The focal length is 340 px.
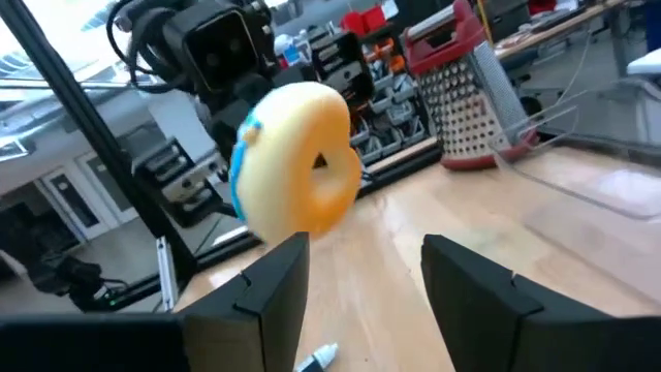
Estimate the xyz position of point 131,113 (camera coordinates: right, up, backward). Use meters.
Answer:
(-2.606, 0.978, -4.304)

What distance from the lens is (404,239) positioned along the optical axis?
48.0 cm

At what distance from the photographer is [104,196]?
15.421ft

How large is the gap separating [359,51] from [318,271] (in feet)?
1.14

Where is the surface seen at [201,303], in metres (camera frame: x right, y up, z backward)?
(-0.025, -0.022, -0.063)

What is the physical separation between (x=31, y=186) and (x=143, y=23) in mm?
5785

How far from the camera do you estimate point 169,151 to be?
21.1 centimetres

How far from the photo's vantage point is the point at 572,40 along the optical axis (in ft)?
12.03

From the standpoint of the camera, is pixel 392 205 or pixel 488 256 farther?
pixel 392 205

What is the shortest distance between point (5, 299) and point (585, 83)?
6.24 metres

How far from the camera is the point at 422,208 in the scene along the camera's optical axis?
538 millimetres

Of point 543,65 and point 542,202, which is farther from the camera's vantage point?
point 543,65

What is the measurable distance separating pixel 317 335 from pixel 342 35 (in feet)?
1.02

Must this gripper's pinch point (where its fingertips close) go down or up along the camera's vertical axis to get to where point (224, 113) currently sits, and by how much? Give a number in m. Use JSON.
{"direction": "up", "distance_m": 0.066}

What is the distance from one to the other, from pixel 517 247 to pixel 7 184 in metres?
6.08

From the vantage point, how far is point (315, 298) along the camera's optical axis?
44.6 centimetres

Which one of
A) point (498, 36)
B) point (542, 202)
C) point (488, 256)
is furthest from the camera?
point (498, 36)

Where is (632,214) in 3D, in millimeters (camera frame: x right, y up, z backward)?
(298, -26, -328)

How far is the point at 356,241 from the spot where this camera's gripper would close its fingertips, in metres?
0.43

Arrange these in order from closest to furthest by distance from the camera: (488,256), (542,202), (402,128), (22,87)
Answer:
(488,256) < (542,202) < (402,128) < (22,87)

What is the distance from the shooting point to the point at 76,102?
1.998 ft

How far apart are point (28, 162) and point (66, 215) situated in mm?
828

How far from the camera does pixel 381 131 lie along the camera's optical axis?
2323 mm

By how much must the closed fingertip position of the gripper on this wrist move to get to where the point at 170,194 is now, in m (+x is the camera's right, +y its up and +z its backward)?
(-0.114, 0.015, -0.103)

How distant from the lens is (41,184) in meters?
4.51

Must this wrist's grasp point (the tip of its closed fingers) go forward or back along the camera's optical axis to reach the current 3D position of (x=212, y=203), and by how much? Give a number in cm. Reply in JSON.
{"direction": "forward", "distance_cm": 12.8}

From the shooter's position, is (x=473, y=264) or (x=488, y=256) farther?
(x=488, y=256)
